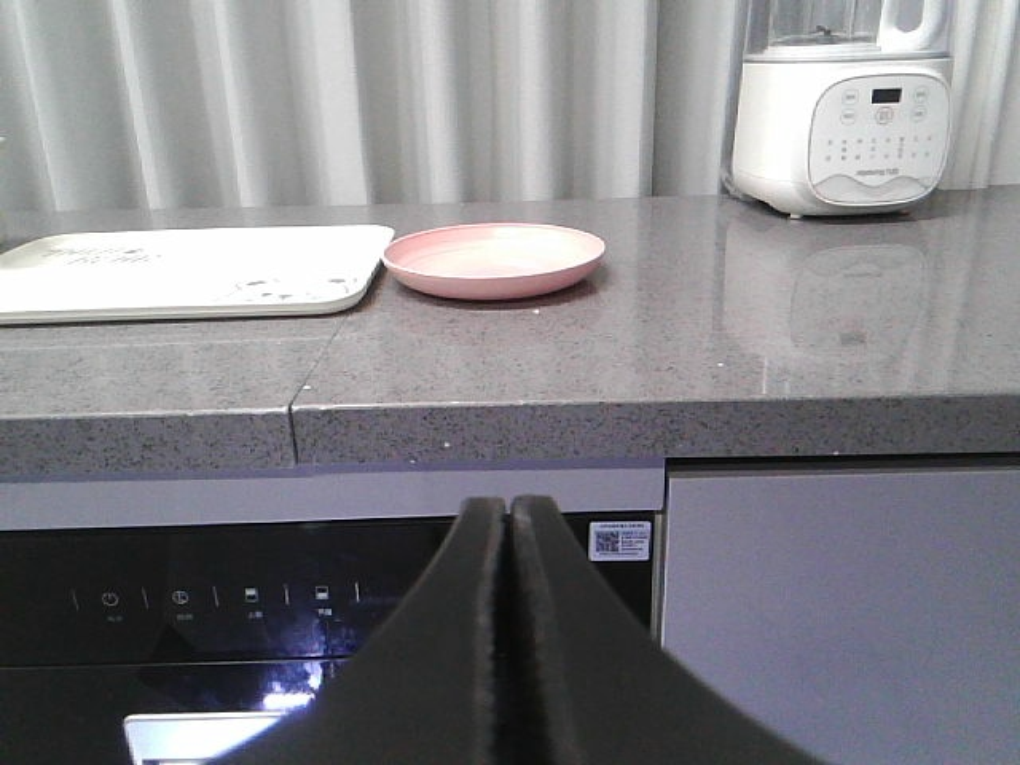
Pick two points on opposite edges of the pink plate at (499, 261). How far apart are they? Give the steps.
Physical size ≈ 18.6 cm
Edges: (383, 261), (598, 261)
Apparent size = 598 - 383 = 215 px
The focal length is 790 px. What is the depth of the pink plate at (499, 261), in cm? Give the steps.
Depth = focal length * physical size / apparent size = 790 * 18.6 / 215 = 68.3 cm
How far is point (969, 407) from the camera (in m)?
0.458
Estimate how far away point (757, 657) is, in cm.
54.6
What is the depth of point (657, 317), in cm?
59.1
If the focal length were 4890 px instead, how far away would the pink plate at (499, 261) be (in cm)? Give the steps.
Depth = focal length * physical size / apparent size = 4890 * 18.6 / 215 = 423.0 cm
